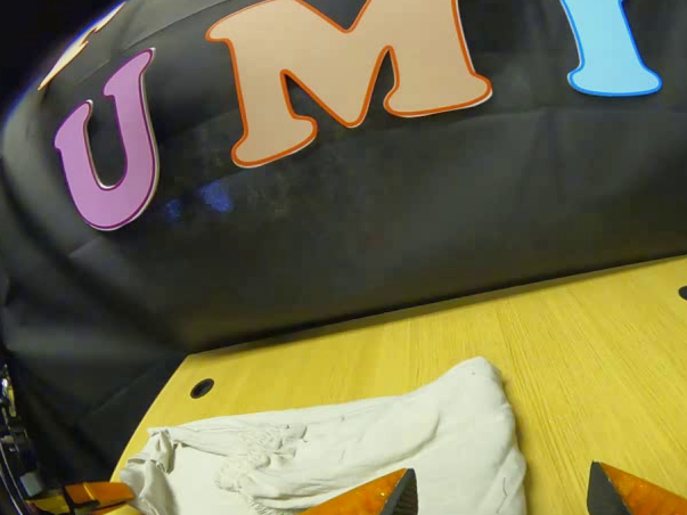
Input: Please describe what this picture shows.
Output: A crumpled white cloth item lies on a light wooden table in front of a black backdrop decorated with large colourful letters, with orange gripper fingers visible at the bottom edge.
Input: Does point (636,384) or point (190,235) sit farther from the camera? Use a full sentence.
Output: From the camera's viewpoint, the farther of point (636,384) and point (190,235) is point (190,235).
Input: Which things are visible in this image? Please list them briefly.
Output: White cloth item, wooden table, black backdrop, colourful letters, orange gripper fingers
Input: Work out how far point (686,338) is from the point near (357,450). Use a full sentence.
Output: The Euclidean distance from point (686,338) to the point near (357,450) measures 42.3 cm.
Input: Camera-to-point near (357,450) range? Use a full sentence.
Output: The point near (357,450) has a depth from the camera of 30.6 cm.
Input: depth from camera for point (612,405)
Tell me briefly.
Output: The depth of point (612,405) is 26.2 cm.
